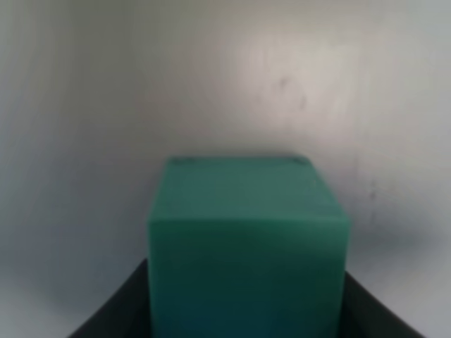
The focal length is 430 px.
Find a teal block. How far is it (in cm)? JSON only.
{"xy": [249, 232], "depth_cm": 8.2}
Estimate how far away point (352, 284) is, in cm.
9.1
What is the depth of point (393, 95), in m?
0.12
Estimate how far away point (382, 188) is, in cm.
12.7
